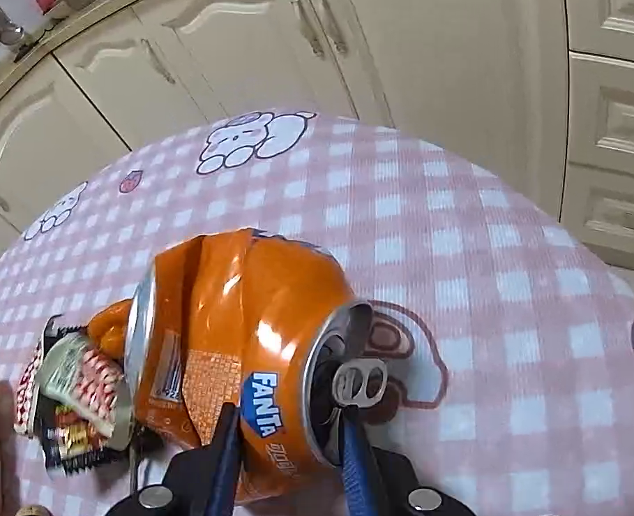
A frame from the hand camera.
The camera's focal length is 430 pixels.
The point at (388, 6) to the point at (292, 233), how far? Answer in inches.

My estimate is 22.3 inches.

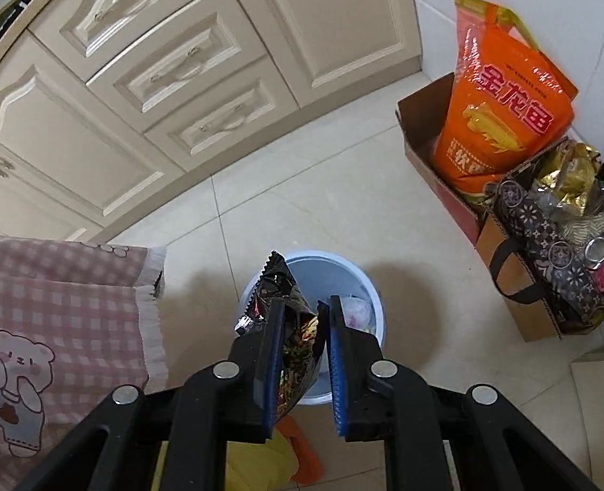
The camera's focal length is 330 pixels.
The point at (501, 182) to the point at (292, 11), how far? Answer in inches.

My estimate is 23.0 inches.

